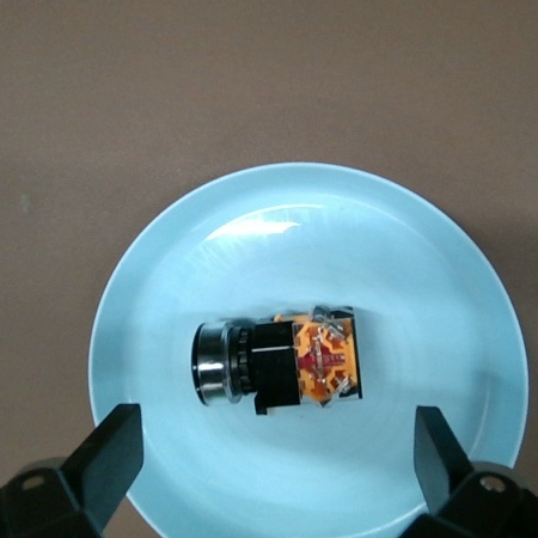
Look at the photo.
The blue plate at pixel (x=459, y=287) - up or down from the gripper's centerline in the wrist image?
up
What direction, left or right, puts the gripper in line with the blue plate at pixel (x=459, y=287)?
right
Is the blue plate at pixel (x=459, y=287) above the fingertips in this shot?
yes
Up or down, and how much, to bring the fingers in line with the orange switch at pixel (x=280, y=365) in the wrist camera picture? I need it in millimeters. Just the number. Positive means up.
18
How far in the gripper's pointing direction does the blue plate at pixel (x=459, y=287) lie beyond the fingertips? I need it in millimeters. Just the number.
34
